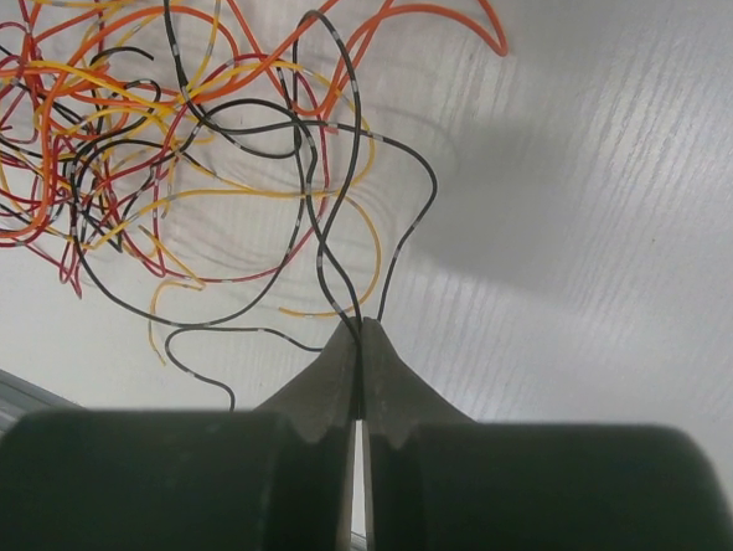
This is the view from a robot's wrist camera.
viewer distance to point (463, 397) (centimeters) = 20.4
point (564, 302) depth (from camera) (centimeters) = 17.6
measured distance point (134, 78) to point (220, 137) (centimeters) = 4.5
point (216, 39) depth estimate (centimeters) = 18.3
